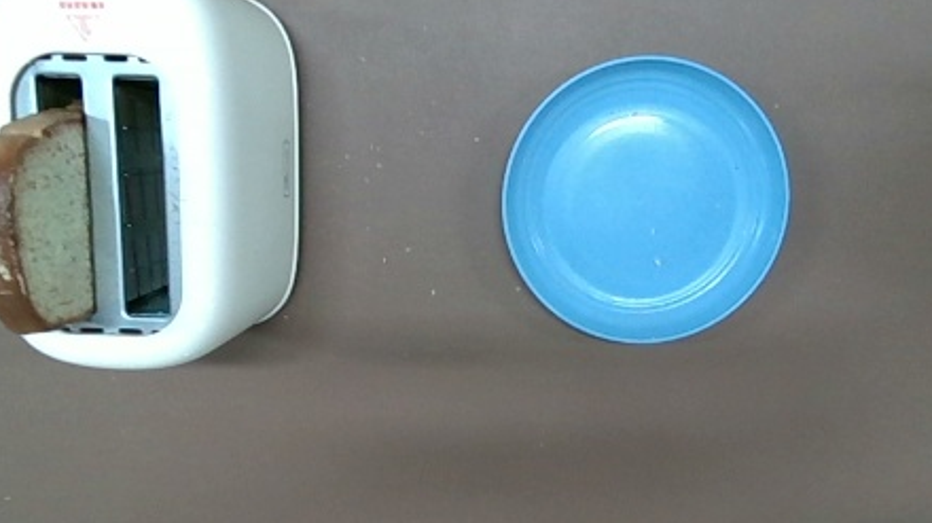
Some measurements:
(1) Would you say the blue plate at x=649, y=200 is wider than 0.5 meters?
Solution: no
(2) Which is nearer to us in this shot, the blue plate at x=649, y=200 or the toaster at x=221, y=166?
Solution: toaster
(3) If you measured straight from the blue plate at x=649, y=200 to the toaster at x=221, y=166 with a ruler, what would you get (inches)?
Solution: 11.6
